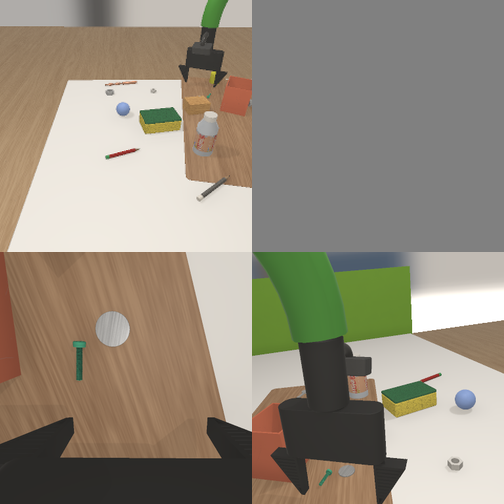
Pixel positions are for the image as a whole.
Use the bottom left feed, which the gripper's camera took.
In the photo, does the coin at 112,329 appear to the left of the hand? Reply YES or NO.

YES.

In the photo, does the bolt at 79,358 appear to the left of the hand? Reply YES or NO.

YES.

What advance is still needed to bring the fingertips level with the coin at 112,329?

1.6 cm.

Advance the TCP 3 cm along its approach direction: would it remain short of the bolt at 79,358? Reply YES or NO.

NO.

